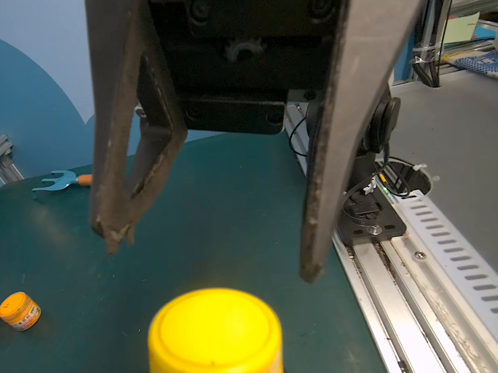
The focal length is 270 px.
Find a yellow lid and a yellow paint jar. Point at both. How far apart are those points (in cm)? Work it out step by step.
Yellow lid: pixel (215, 332), depth ≈ 6.7 cm
Yellow paint jar: pixel (19, 312), depth ≈ 31.8 cm
Difference across the image ≈ 24.6 cm
Depth difference = 31.8 - 6.7 = 25.1 cm
Distance = sqrt(difference across the image^2 + depth difference^2) = sqrt(24.6^2 + 25.1^2) = 35.1 cm
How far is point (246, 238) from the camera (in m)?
0.359
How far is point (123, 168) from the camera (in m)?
0.094
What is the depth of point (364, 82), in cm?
7.6
